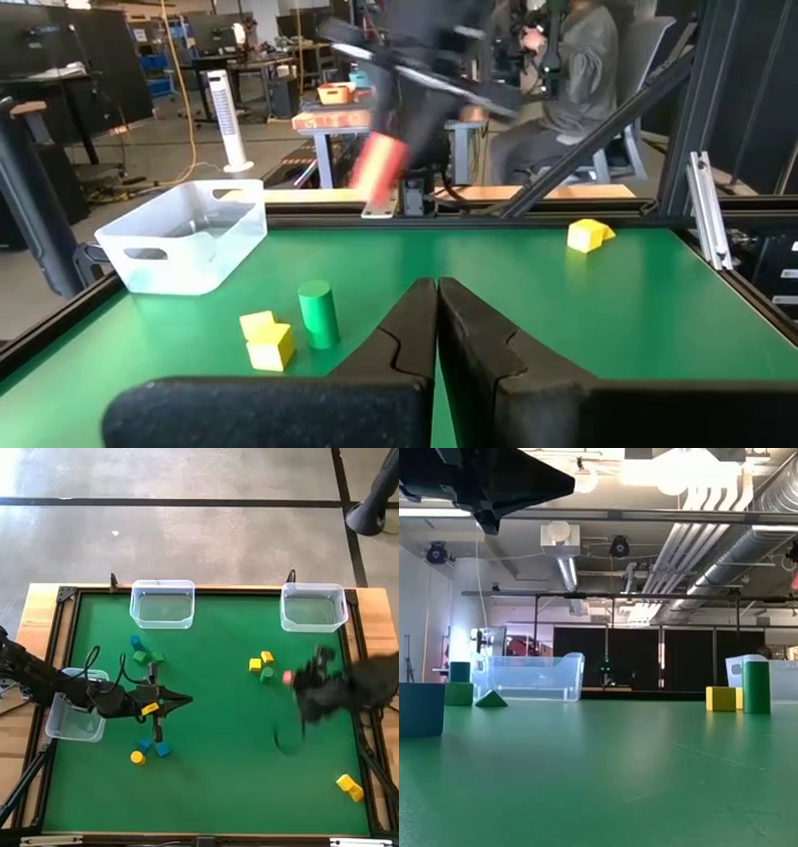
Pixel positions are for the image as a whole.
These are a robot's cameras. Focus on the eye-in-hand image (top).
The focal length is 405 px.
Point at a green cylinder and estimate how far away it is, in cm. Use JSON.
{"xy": [316, 310], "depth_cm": 36.4}
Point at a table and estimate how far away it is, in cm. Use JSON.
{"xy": [474, 299], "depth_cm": 9.0}
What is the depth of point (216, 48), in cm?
459.7
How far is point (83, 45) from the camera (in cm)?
345.0
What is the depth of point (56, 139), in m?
3.336
